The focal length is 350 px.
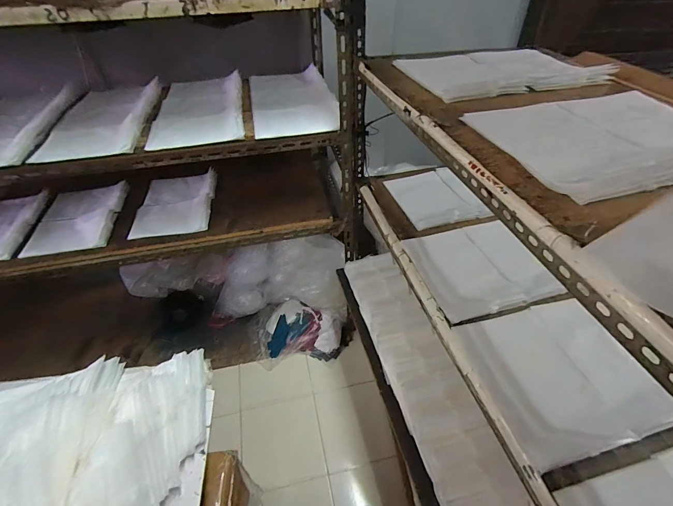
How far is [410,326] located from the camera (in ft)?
3.378

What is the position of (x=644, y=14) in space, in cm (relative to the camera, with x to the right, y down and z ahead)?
(141.7, -109.6, 159.6)

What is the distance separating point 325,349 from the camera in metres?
1.601

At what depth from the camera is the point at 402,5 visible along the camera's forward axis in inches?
58.21

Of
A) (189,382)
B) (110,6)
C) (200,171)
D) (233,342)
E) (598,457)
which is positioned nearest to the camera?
(598,457)

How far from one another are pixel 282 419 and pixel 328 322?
0.455 metres

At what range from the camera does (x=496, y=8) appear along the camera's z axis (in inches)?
61.54

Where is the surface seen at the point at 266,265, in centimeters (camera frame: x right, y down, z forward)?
(-33.3, 6.1, 166.3)

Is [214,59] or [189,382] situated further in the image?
[214,59]

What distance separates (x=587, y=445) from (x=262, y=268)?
1.381 metres

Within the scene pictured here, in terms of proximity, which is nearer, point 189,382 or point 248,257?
point 189,382

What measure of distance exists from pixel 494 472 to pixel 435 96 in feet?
2.562

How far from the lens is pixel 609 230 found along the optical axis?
35.2 cm

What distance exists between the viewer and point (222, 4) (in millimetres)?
751

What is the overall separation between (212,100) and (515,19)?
1.404m

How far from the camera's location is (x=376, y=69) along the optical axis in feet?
2.530

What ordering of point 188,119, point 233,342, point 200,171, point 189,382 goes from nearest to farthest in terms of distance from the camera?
point 189,382
point 188,119
point 200,171
point 233,342

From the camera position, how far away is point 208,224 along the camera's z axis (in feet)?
3.957

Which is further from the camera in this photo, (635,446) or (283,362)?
(283,362)

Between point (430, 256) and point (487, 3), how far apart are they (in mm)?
1391

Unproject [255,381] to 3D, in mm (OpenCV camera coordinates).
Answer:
(-356, 566, 1534)

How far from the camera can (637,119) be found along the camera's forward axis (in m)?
0.545

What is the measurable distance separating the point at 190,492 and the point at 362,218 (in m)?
0.918
